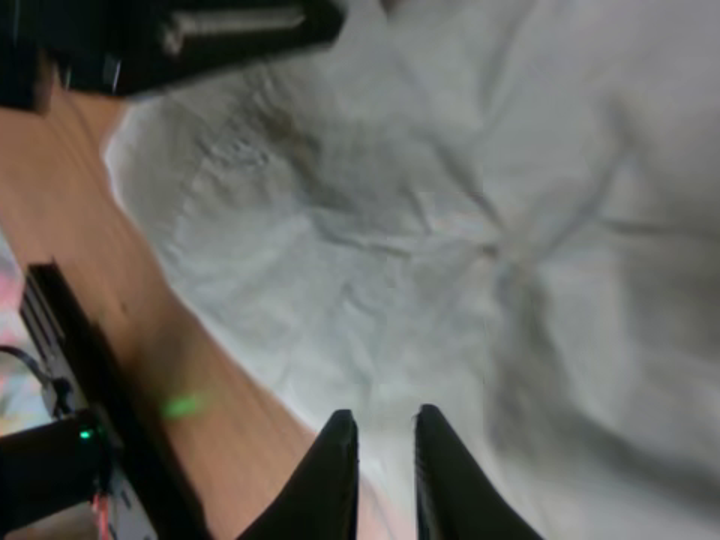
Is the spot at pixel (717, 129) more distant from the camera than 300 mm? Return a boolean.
False
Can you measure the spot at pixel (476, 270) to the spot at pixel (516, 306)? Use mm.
22 mm
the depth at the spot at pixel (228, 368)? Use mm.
306 mm
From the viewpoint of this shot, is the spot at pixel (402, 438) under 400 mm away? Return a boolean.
True
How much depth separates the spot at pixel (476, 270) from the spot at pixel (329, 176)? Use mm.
48 mm
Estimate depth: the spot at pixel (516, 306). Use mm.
184 mm
